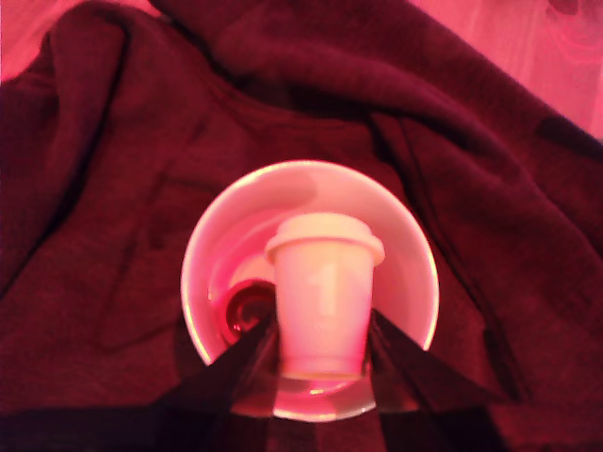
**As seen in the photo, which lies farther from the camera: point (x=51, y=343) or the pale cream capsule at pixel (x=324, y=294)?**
point (x=51, y=343)

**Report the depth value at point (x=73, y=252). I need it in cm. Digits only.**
19.0

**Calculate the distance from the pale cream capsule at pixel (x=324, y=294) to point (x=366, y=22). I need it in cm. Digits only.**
19.0

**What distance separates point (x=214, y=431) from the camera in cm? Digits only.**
7.1

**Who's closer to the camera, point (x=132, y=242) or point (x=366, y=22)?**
point (x=132, y=242)

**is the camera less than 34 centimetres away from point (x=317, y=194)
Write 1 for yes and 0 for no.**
1

